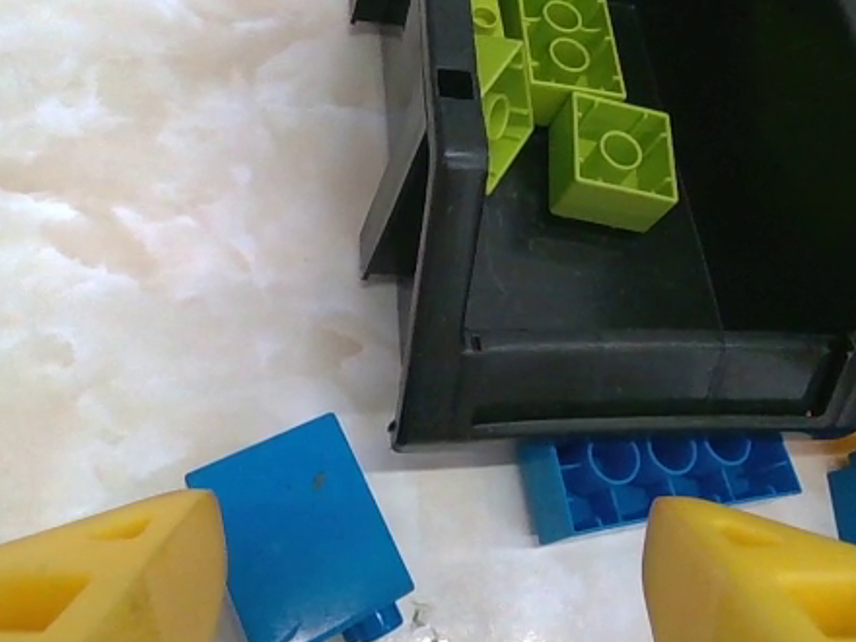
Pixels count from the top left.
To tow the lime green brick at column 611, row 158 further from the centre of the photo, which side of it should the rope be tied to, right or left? right
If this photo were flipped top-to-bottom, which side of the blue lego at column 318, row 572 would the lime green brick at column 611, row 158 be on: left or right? right
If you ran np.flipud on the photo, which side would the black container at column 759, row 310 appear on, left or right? right
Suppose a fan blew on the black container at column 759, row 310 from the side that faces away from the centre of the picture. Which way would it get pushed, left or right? left
